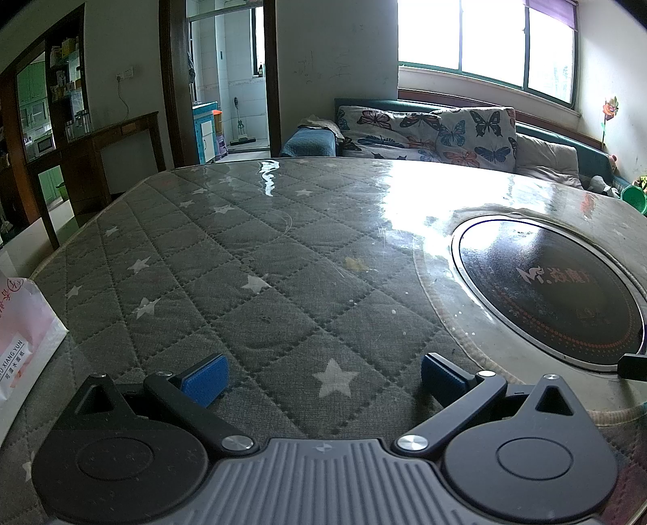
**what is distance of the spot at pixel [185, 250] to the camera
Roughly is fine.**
25 centimetres.

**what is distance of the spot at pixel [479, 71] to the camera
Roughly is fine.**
195 centimetres.

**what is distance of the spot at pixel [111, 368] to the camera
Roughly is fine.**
15 centimetres.

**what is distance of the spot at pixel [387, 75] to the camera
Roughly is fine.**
157 centimetres.

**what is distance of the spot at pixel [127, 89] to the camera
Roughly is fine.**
155 centimetres.

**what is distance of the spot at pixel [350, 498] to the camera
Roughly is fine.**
5 centimetres.

